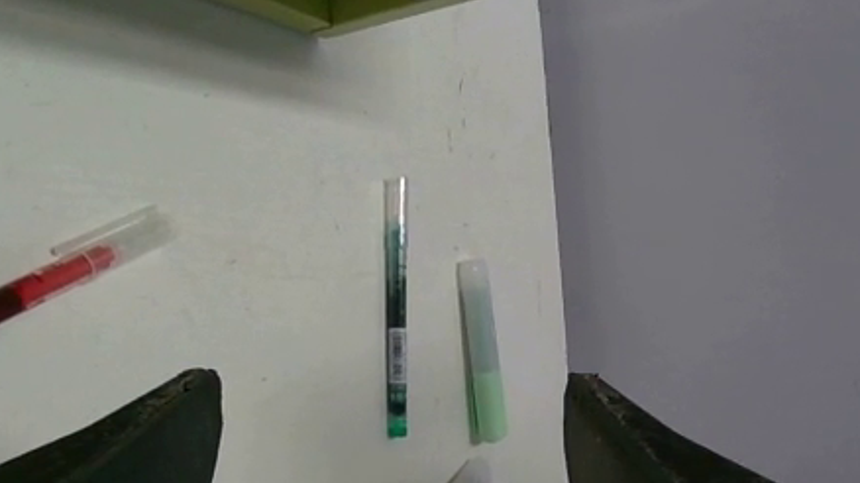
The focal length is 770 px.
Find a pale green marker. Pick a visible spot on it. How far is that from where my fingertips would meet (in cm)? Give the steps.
Where the fingertips would meet: pixel (387, 388), depth ≈ 14.9 cm
Pale green marker: pixel (489, 417), depth ≈ 49.6 cm
Forward = object depth − fingertip depth = 49.6 − 14.9 = 34.7 cm
Right of the fingertips ≈ 5.3 cm
Down from the fingertips ≈ 5.7 cm
Distance = √(forward² + right² + down²) = √(34.7² + 5.3² + 5.7²) = 35.6 cm
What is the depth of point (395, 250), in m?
0.42
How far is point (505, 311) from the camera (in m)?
0.56
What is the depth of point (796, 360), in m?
0.62
